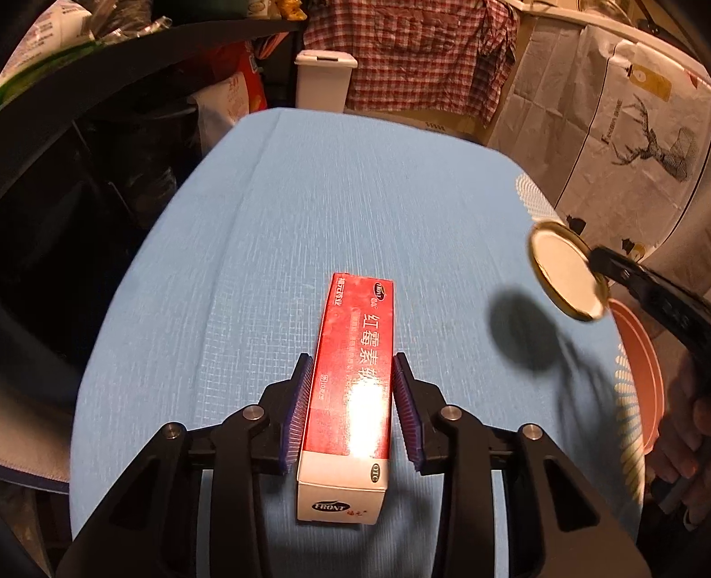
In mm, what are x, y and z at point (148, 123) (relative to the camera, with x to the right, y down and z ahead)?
(-314, -253, 276)

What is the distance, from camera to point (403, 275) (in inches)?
7.60

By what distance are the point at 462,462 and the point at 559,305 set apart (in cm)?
12.7

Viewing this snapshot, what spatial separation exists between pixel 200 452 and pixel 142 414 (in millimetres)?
83

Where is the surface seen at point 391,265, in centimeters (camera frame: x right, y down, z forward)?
(2.6, -1.6, 19.6)

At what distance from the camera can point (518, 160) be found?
0.754 m

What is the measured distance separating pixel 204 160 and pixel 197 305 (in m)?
0.184

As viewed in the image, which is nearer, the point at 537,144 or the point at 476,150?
the point at 476,150

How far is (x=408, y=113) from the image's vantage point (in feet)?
3.347

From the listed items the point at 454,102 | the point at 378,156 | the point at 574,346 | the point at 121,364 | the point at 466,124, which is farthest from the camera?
the point at 466,124

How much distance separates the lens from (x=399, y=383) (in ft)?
0.327

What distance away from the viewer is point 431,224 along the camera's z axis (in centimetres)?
23.4

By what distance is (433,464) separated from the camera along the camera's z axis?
0.206 feet

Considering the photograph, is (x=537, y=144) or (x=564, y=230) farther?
(x=537, y=144)

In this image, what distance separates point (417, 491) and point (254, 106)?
31.49 inches

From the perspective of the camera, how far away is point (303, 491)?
0.078 m

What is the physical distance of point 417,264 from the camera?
202 millimetres

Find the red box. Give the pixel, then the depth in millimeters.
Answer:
[357,322], 129 millimeters
